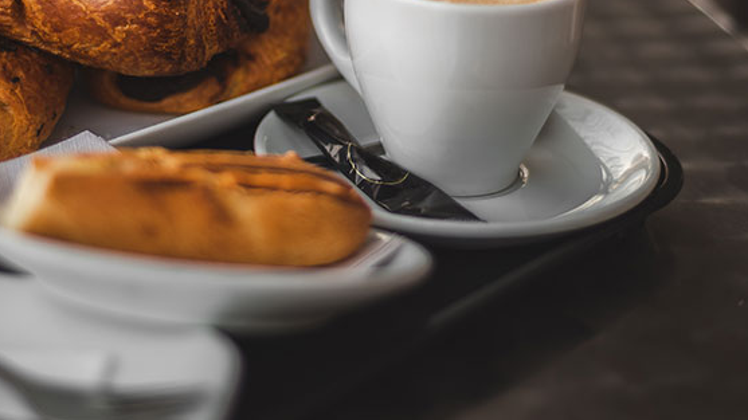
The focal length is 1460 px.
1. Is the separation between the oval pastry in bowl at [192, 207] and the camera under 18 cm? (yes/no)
no
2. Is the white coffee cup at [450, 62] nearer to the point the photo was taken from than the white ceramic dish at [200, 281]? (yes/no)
no
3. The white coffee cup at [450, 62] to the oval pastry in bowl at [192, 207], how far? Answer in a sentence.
As the crow flies, the white coffee cup at [450, 62] to the oval pastry in bowl at [192, 207] is 126 mm.
